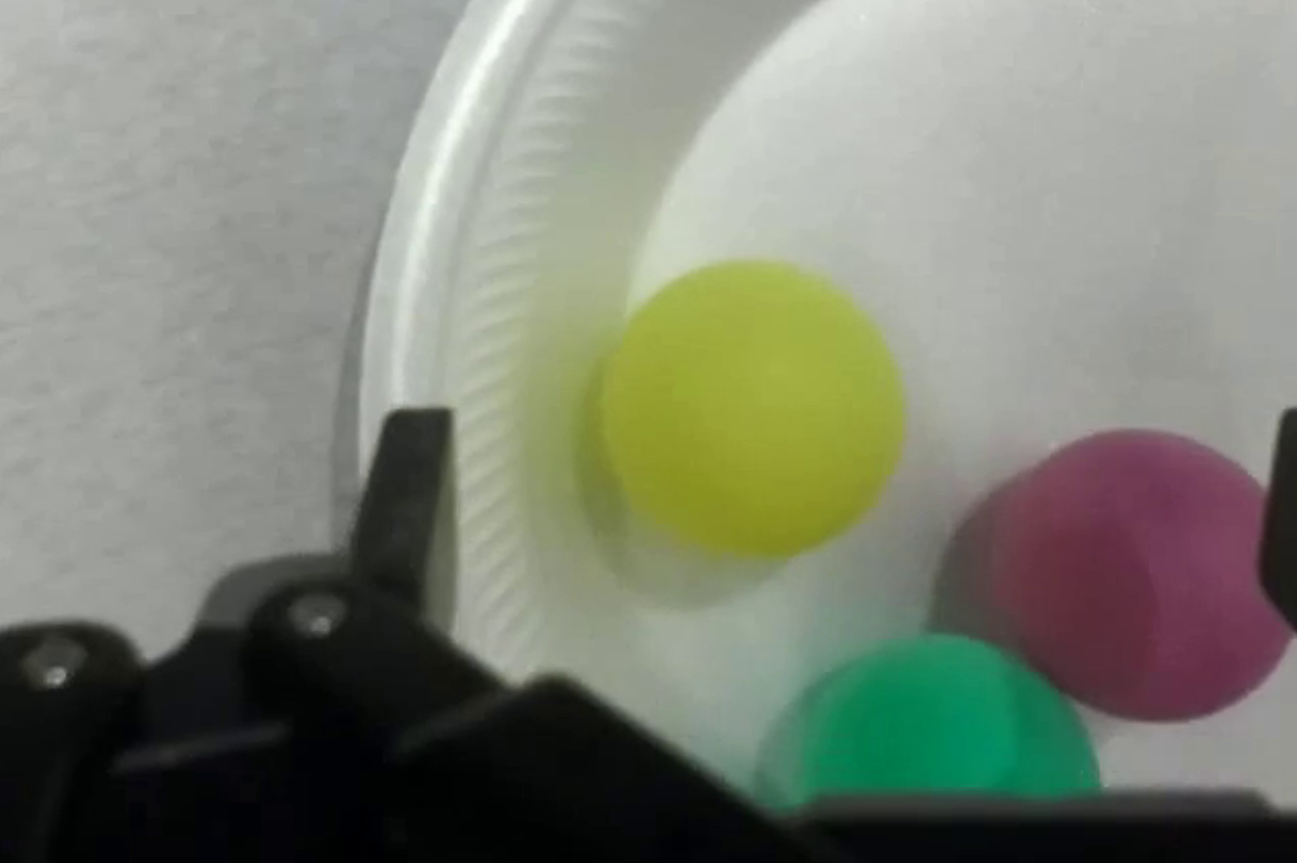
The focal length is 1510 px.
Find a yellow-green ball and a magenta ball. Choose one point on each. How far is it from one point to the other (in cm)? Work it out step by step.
Yellow-green ball: at (753, 391), depth ≈ 18.7 cm
Magenta ball: at (1119, 535), depth ≈ 18.9 cm
Gap in the image plane ≈ 5.0 cm
Depth gap = 18.9 − 18.7 = 0.2 cm
Distance = √(gap in the image plane² + depth gap²) = √(5.0² + 0.2²) = 5.0 cm
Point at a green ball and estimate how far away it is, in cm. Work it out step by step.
Location: (936, 720)
Edge pixels: (781, 724), (1075, 713)
Span in the image = √((1075 − 781)² + (724 − 713)²) = 294 px
Actual span ≈ 3.8 cm
Depth = focal length × actual span ÷ span in the image = 1510 × 3.8 ÷ 294 = 19.5 cm
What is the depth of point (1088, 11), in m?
0.223
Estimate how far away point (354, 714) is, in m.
0.103
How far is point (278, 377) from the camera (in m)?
0.213
